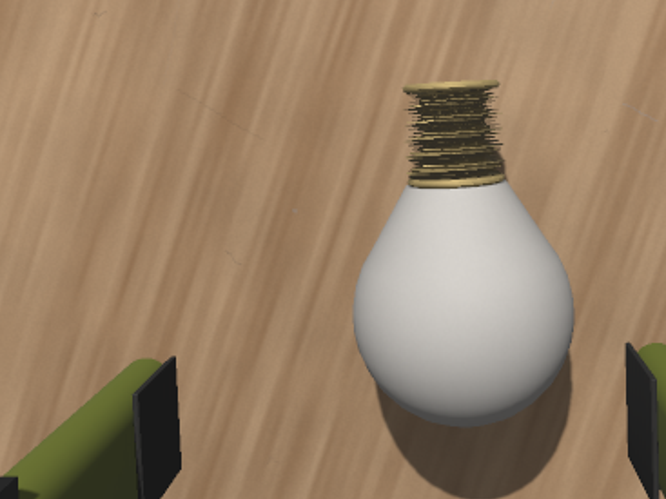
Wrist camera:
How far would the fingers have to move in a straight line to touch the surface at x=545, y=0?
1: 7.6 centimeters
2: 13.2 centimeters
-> 2
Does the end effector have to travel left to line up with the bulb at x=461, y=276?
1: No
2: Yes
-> 1
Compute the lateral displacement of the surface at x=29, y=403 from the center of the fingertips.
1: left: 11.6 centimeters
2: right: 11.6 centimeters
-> 1
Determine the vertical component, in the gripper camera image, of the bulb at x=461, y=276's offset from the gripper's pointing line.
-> Up: 1.5 centimeters
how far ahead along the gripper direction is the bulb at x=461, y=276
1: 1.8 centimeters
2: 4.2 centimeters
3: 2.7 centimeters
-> 2
